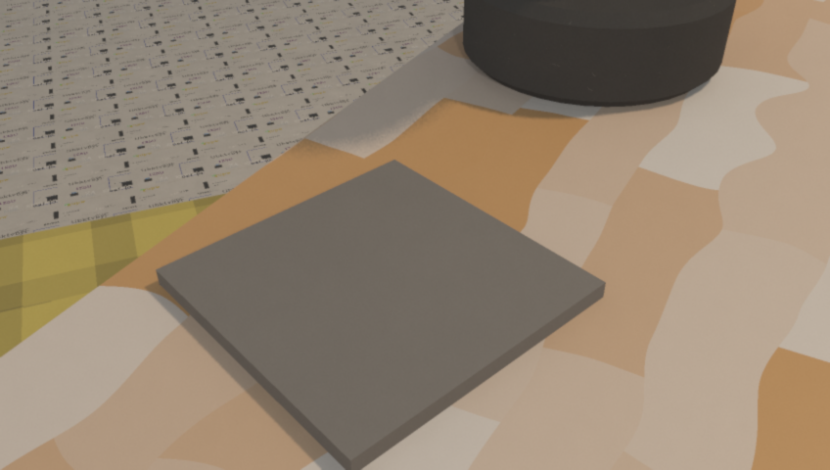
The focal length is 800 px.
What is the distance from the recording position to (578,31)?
27.2cm

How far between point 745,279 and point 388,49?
2.244m

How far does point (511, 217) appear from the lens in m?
0.235

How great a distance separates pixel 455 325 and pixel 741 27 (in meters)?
0.233

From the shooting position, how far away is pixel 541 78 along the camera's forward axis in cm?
28.7

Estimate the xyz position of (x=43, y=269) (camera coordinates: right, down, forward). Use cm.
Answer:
(-10.2, 1.0, 22.0)

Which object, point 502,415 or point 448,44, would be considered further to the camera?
point 448,44

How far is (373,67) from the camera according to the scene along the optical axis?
7.480 ft

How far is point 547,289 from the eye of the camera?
20.1 centimetres

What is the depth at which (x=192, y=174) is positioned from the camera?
1824mm

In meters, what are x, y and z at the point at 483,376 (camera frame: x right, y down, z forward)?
(0.015, 0.032, 0.181)

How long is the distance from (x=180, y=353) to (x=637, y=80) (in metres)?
0.180

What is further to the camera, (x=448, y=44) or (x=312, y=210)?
(x=448, y=44)

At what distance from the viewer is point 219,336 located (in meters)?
0.191

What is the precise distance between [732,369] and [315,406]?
0.095 metres

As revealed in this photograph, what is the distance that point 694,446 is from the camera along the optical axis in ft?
0.550

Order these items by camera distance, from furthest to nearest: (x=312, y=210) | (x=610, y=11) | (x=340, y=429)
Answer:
(x=610, y=11), (x=312, y=210), (x=340, y=429)
